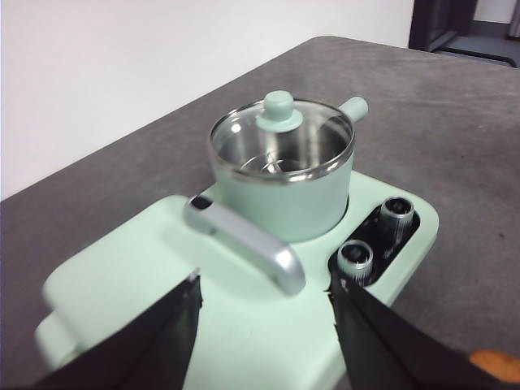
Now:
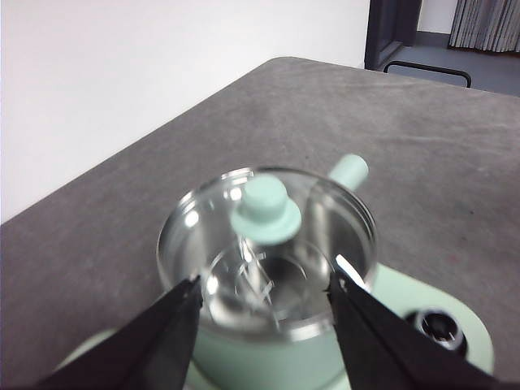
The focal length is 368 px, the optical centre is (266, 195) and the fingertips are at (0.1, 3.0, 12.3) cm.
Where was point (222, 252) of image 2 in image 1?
[254, 157]
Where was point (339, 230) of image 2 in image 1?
[334, 140]
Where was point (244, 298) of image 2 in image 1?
[265, 174]
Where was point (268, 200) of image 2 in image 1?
[280, 103]
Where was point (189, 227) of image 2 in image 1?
[233, 133]
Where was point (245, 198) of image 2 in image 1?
[266, 103]
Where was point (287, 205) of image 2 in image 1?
[293, 110]
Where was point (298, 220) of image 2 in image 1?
[300, 121]
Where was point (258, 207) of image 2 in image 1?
[273, 107]
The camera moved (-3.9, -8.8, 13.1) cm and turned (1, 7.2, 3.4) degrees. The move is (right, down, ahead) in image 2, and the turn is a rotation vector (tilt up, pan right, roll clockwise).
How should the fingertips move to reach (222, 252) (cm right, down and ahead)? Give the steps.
Match in image 1: (254, 157)
Lens distortion: small
Without the rotation = (254, 157) rotated by (-1, -7.2, -3.4) degrees = (205, 165)
Disparity in y = 165 − 252 = -87 px
Pixels from centre = 165 − 195 = -30 px
Depth = (focal length × move down − pixels from centre × move ahead) / disparity = (368 × (-8.8) − (-30) × 13.1) / (-87) = (-3238.4 − (-393)) / (-87) = -2845.4 / (-87) = 32.7 cm
Right of the camera = (x − centre x) × depth / focal length = (222 − 266) × 32.7 / 368 = -3.9 cm
Down from the camera = (y − centre y) × depth / focal length = (252 − 195) × 32.7 / 368 = 5.1 cm
From the fingertips = (right, down, depth) − fingertips = (-3.9, 5.1, 32.7) − (0.1, 3.0, 12.3) = (-4.0, 2.1, 20.4) cm
If I closed now, would that point be between the fingertips? no
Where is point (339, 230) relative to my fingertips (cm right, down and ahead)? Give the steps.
Match in image 1: (334, 140)
Lens distortion: small
Without the rotation = (334, 140) rotated by (-1, -7.2, -3.4) degrees = (284, 145)
Disparity in y = 145 − 230 = -85 px
Pixels from centre = 145 − 195 = -50 px
Depth = (focal length × move down − pixels from centre × move ahead) / disparity = (368 × (-8.8) − (-50) × 13.1) / (-85) = (-3238.4 − (-655)) / (-85) = -2583.4 / (-85) = 30.4 cm
Right of the camera = (x − centre x) × depth / focal length = (339 − 266) × 30.4 / 368 = 6.0 cm
Down from the camera = (y − centre y) × depth / focal length = (230 − 195) × 30.4 / 368 = 2.9 cm
From the fingertips = (right, down, depth) − fingertips = (6.0, 2.9, 30.4) − (0.1, 3.0, 12.3) = (5.9, -0.1, 18.1) cm
If I closed now, would that point be between the fingertips? no
